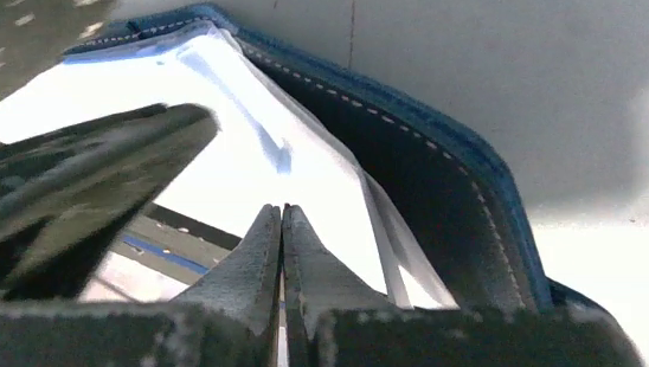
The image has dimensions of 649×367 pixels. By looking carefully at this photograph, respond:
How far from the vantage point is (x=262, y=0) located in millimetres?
100

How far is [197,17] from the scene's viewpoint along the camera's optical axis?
0.110 metres

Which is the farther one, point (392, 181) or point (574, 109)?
point (392, 181)

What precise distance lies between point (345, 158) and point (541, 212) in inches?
1.96

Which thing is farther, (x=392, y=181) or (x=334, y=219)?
(x=334, y=219)

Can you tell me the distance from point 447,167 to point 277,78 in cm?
4.3

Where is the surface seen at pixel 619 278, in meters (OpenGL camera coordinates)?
(0.078, -0.025, -0.143)

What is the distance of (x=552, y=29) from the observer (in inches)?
3.26

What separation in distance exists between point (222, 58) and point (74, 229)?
0.181 feet

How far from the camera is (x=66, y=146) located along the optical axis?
65 millimetres

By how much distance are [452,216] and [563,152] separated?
0.031m

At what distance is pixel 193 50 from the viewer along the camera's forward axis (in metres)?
0.115

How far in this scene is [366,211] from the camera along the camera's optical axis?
0.464 ft

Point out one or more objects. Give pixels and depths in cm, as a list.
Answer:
- navy card holder (424, 175): 12.1 cm
- pale credit card (241, 122): 13.7 cm

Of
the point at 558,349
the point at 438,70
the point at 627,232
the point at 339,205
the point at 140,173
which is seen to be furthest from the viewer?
the point at 339,205

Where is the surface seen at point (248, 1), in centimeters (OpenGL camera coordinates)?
(-1.6, 3.8, -10.2)

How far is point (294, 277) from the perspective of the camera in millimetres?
91

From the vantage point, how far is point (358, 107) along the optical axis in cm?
11.2
